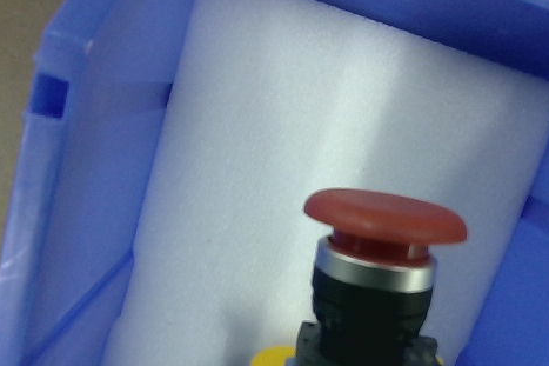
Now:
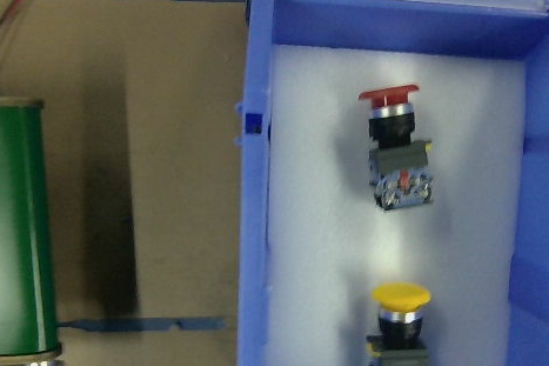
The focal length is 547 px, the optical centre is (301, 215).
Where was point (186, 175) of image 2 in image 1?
hidden
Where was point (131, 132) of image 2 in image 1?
out of view
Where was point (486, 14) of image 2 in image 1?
[525, 1]
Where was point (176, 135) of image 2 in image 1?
hidden
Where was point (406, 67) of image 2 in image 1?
[389, 51]
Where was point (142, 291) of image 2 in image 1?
out of view
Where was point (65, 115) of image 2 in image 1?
out of view
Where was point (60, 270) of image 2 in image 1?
out of view
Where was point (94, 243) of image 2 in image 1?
out of view
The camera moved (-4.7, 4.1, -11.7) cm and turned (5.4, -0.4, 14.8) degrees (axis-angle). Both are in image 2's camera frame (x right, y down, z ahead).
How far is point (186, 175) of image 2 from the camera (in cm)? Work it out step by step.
Match in image 1: hidden, so can't triangulate
Depth ≈ 40.0 cm
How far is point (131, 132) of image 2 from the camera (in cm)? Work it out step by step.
Match in image 1: out of view, so can't triangulate
Depth ≈ 39.4 cm
